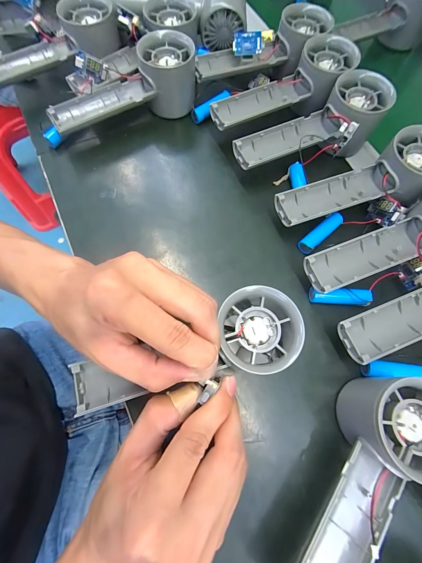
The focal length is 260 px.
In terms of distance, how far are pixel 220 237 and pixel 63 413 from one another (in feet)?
1.021

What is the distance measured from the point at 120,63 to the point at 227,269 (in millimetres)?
265

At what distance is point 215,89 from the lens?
296 mm

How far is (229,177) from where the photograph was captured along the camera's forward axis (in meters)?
0.278

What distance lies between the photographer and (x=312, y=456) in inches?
7.64

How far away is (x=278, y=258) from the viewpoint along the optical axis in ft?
0.820

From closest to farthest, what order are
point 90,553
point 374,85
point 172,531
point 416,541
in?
point 172,531 → point 90,553 → point 416,541 → point 374,85

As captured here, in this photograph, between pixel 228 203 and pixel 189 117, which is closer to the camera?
pixel 228 203

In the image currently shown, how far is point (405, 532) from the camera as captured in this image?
195 millimetres

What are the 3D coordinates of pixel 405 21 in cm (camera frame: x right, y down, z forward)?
(25.0, -33.5, 33.5)

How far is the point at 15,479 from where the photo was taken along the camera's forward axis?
0.845 feet

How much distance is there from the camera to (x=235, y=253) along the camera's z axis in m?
0.255

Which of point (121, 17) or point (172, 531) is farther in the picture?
point (121, 17)

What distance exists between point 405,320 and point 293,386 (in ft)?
0.351

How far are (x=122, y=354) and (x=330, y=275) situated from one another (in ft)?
0.583

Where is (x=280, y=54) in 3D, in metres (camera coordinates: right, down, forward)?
(0.079, -0.256, 0.295)

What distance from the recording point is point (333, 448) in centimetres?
19.5

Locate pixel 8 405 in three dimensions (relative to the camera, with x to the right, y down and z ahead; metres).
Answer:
(-0.224, 0.137, 0.288)

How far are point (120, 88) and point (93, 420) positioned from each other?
403mm

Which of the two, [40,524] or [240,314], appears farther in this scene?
[40,524]

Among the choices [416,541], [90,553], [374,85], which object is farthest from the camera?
[374,85]

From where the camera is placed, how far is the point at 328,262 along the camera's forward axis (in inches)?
8.88

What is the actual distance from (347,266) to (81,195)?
265 mm
